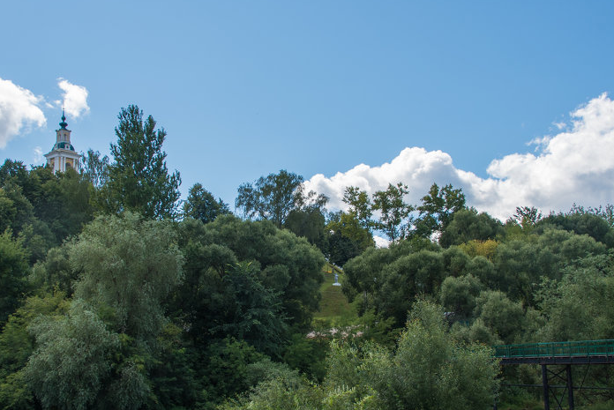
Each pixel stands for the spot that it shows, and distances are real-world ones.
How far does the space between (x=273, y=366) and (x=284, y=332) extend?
740cm

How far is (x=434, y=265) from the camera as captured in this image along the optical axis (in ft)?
192

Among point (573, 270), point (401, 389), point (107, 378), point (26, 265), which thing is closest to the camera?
point (401, 389)

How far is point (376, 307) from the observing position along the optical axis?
59.6 metres

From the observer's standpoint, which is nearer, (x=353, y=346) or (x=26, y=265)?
(x=353, y=346)

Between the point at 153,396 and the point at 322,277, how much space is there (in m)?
23.6

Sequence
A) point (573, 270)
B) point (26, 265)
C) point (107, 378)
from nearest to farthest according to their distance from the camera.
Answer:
1. point (107, 378)
2. point (573, 270)
3. point (26, 265)

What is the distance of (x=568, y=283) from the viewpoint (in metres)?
40.3

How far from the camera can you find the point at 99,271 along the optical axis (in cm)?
3966

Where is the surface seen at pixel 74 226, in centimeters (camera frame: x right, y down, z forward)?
(-3004, 282, 7798)

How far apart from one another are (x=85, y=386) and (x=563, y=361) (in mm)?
27409

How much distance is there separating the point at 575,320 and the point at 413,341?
2167cm

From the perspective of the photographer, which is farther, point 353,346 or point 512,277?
point 512,277

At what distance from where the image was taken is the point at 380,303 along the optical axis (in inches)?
2317

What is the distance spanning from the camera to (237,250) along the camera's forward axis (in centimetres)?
5419

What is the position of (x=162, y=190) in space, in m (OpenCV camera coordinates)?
(-11.99, -1.18, 50.35)

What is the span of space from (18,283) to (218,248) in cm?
1668

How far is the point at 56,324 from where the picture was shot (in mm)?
36437

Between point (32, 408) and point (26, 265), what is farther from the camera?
point (26, 265)

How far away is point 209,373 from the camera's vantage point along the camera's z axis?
45.6 meters

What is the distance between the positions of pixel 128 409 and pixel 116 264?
30.2 feet

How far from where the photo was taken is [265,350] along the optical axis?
161ft

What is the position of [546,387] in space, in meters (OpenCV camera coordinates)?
(14.39, 11.01, 36.00)
